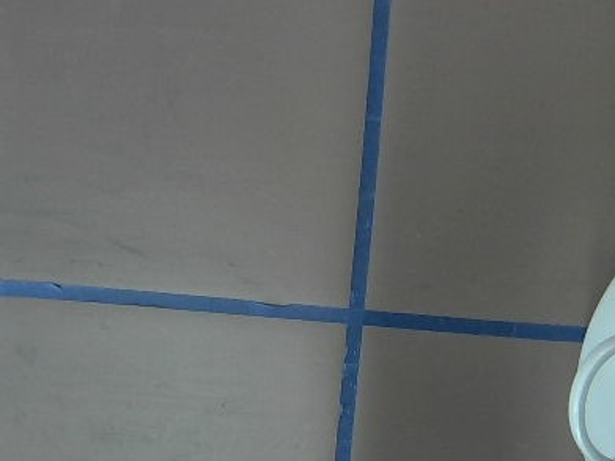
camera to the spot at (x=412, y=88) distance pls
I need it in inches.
17.4
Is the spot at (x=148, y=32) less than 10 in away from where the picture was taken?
No.
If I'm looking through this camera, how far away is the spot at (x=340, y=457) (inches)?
17.9
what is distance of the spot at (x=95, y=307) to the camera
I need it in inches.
18.1
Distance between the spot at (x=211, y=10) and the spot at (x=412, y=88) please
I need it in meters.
0.129
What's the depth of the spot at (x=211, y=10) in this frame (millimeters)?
447
